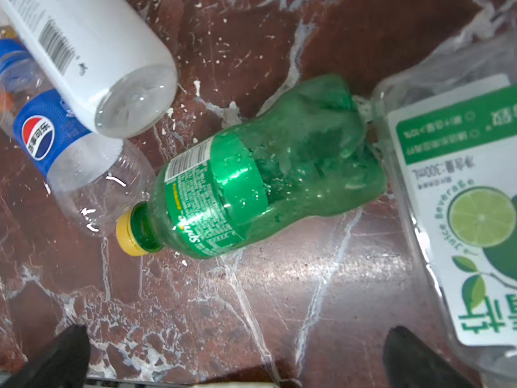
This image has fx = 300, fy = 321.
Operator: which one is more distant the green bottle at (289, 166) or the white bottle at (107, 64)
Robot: the white bottle
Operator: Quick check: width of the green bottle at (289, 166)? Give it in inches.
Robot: 2.2 inches
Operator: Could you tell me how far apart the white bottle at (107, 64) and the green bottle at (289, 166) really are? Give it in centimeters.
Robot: 10.4 centimeters
